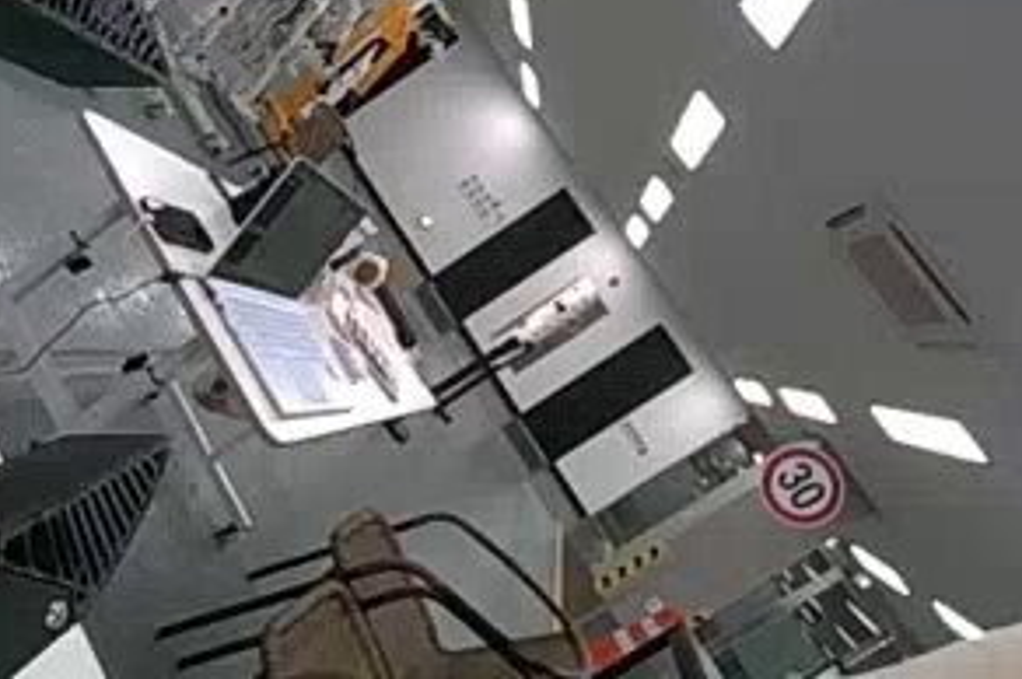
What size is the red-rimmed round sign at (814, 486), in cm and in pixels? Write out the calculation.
True size: about 47.0 cm
Endpoints: (761, 486), (845, 486)
Apparent size = 845 - 761 = 84 px
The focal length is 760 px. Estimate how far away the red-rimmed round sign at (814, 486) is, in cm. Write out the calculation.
Depth = focal length * true size / apparent size = 760 * 47.0 / 84 = 425.2 cm
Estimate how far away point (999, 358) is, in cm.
349.6
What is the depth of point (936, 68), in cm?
270.7
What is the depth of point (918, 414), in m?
4.741
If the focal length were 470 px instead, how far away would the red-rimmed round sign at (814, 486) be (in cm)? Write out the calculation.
Depth = focal length * true size / apparent size = 470 * 47.0 / 84 = 263.0 cm
